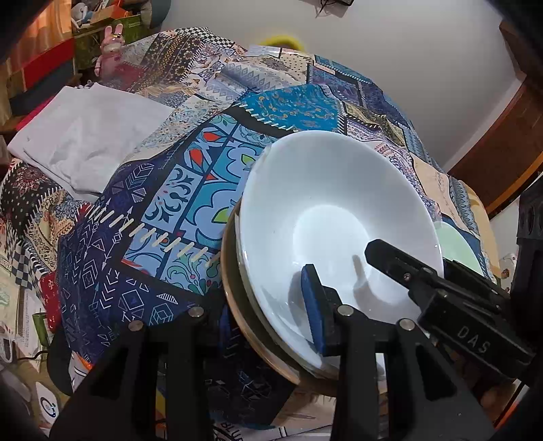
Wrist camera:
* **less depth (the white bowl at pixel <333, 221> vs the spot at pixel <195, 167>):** the white bowl at pixel <333, 221>
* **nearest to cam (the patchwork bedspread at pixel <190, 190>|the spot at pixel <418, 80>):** the patchwork bedspread at pixel <190, 190>
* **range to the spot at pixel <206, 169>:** 18.0cm
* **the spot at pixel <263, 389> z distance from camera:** 9.5cm
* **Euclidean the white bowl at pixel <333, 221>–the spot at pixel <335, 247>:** 2.0cm
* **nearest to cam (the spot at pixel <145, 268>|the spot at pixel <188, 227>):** the spot at pixel <145, 268>
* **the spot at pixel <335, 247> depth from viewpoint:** 14.3cm
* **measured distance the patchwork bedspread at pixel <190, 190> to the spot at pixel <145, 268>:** 7.3cm
